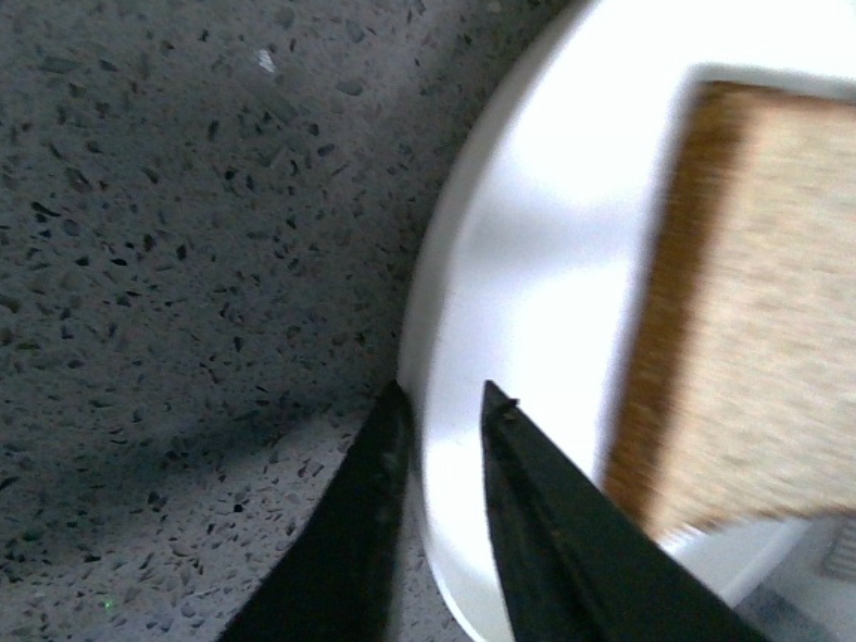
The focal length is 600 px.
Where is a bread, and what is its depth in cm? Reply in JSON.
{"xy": [738, 417], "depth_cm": 12.6}
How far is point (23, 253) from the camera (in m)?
0.078
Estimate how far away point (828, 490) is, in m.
0.145
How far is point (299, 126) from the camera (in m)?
0.091
